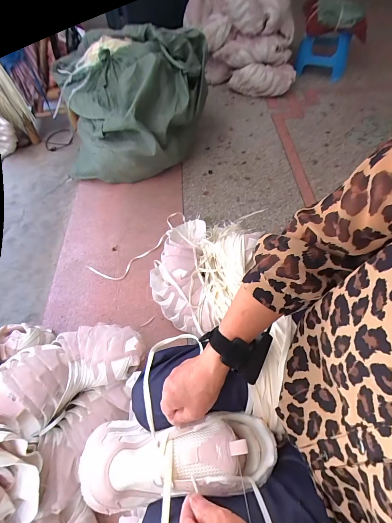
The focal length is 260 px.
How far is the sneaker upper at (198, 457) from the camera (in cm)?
39.6
